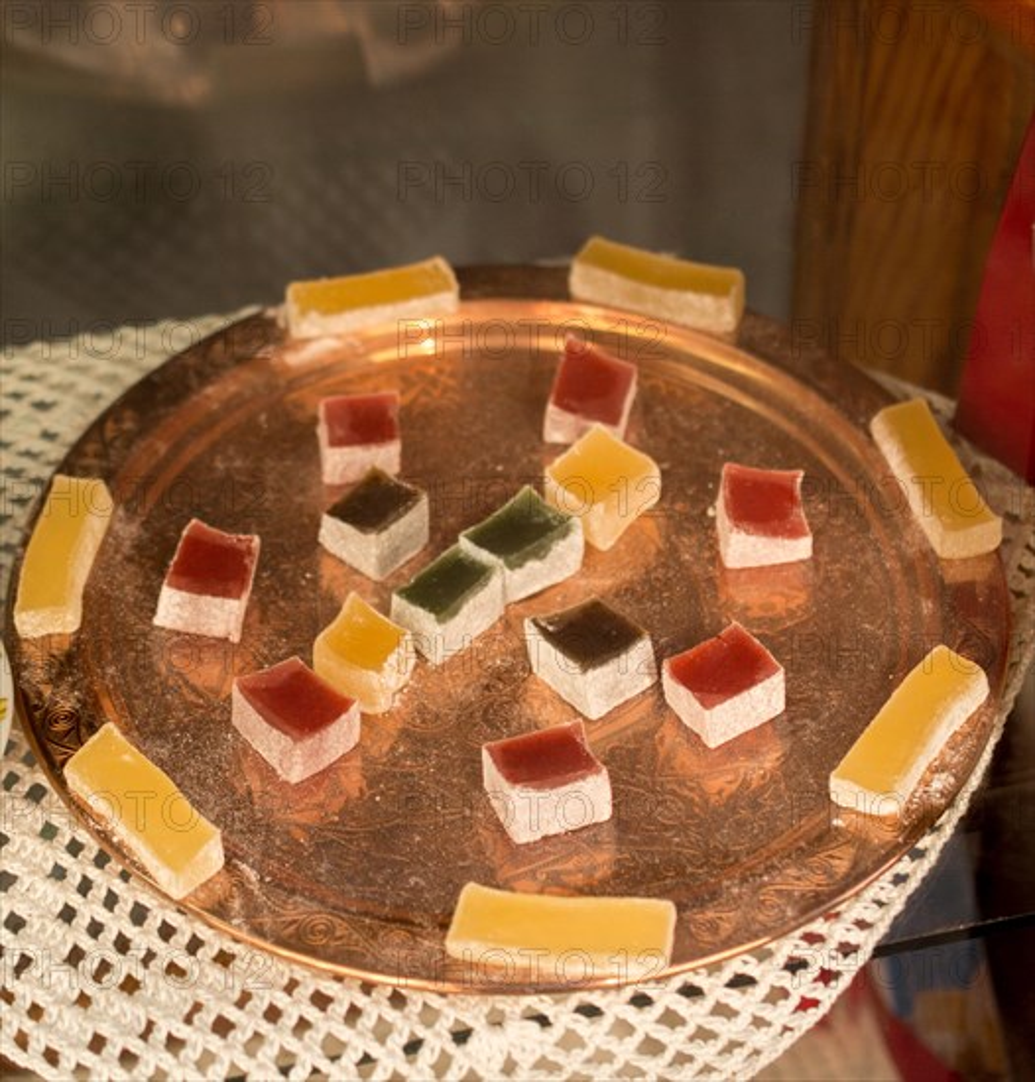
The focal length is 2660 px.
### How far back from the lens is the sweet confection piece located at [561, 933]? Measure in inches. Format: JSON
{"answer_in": 27.5}

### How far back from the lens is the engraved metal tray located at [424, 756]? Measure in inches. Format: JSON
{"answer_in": 29.5}

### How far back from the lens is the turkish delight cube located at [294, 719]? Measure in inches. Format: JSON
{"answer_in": 29.0}

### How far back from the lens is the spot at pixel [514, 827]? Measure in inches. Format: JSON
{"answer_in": 28.6}

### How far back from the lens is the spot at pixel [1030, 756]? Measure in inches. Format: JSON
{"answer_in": 30.9}

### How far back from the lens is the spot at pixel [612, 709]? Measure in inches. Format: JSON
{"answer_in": 30.0}

